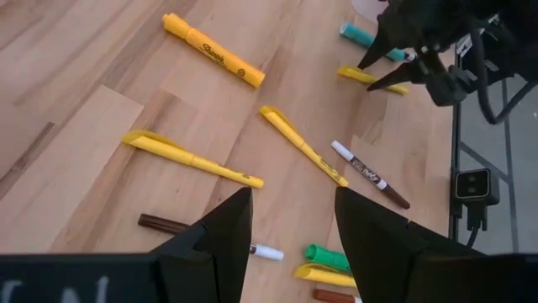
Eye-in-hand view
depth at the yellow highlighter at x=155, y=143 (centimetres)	24
